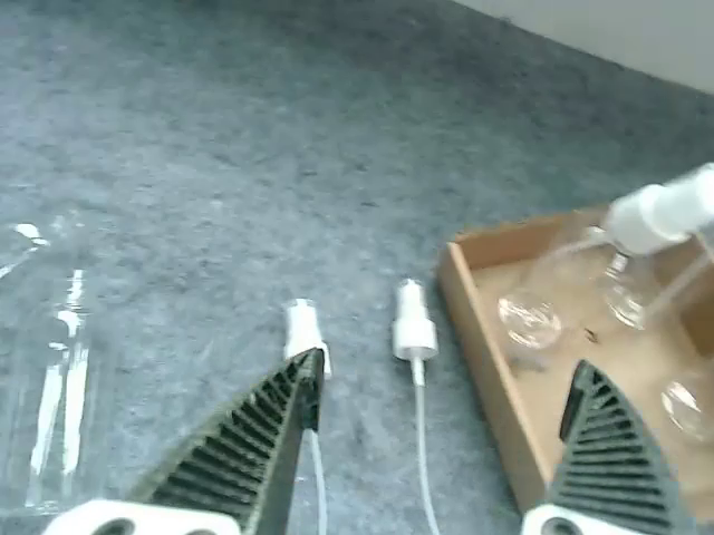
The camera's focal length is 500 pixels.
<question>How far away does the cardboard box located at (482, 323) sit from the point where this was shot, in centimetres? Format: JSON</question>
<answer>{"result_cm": 25.5}</answer>
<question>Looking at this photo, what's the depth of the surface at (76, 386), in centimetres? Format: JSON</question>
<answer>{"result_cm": 25.2}</answer>
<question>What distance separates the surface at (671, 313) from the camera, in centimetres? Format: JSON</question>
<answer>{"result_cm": 30.9}</answer>
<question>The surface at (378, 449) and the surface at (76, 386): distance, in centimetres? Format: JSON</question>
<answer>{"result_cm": 15.5}</answer>
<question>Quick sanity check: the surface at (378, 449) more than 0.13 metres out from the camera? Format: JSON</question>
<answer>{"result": true}</answer>
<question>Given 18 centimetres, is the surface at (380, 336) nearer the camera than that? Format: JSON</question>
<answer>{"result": false}</answer>
